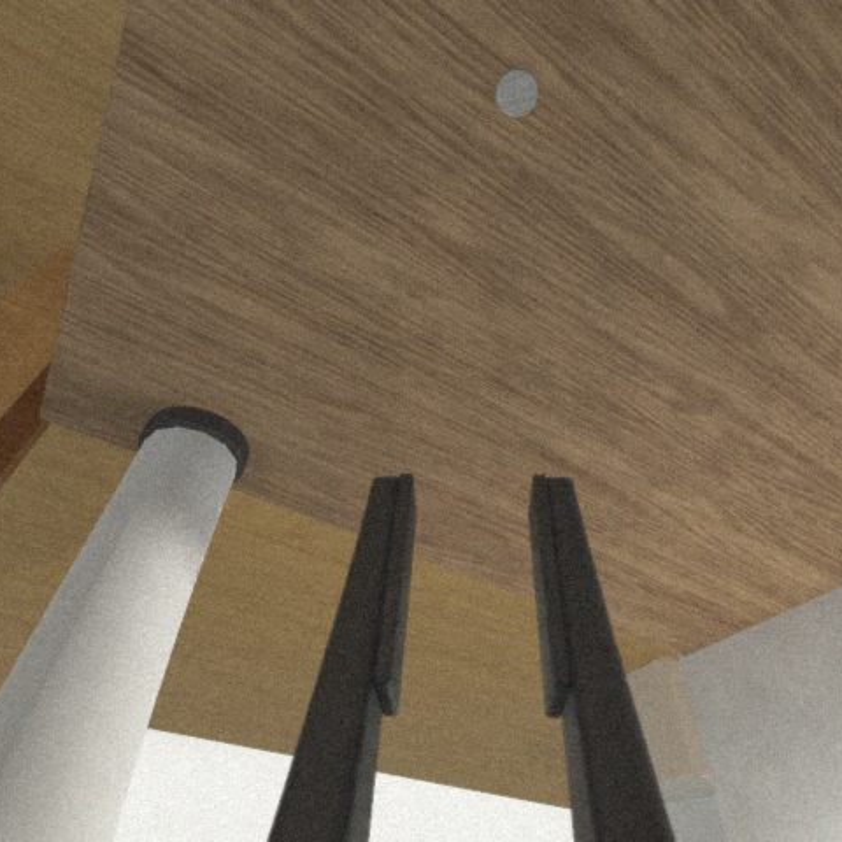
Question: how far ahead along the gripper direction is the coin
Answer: 29.0 cm

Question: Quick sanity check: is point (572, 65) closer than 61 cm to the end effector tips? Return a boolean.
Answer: true

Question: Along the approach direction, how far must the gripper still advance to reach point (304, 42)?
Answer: 29.1 cm

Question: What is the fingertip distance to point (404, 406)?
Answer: 38.4 cm

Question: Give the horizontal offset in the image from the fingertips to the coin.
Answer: right 2.4 cm

